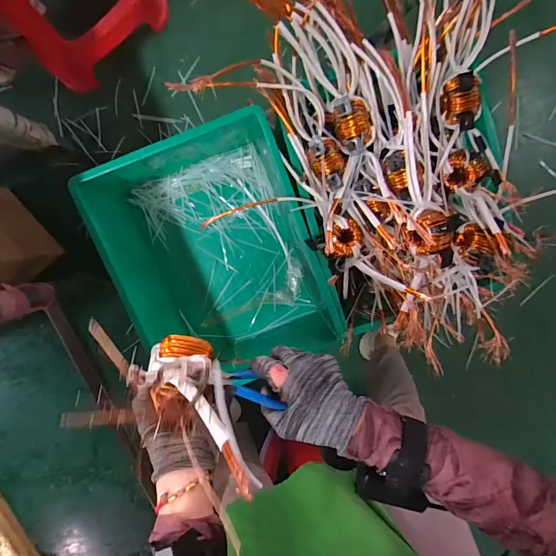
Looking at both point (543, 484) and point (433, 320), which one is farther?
point (433, 320)

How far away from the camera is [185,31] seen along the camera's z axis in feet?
3.133

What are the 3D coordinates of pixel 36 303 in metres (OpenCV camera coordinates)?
(-0.616, 0.064, 0.884)

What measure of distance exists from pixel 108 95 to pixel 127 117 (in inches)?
3.01

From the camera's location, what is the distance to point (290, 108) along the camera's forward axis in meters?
0.681

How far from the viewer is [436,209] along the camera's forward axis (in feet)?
2.198

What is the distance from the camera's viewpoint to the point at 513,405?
139.6 cm

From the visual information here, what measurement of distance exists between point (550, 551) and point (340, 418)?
191 millimetres

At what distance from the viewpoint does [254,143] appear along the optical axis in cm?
88.8

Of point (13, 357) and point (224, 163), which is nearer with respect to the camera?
point (224, 163)

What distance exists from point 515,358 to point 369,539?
1184mm

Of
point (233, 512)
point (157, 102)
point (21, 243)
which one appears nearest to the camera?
point (233, 512)

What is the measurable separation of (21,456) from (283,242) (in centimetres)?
106.8

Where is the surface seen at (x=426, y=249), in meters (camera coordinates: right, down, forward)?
(0.273, -0.053, 0.650)

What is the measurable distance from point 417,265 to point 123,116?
0.908 meters

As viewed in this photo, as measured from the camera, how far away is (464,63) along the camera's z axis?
68.7 cm

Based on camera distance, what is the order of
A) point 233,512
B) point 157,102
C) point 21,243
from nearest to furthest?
point 233,512, point 21,243, point 157,102

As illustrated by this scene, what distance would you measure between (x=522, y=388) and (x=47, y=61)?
1.842 metres

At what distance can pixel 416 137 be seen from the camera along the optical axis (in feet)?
2.227

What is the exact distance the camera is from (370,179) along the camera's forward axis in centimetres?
69.2

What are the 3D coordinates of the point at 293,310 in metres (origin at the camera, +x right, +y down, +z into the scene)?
(0.044, 0.089, 0.965)

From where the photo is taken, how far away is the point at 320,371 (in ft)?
1.223

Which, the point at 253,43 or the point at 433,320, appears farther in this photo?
the point at 253,43
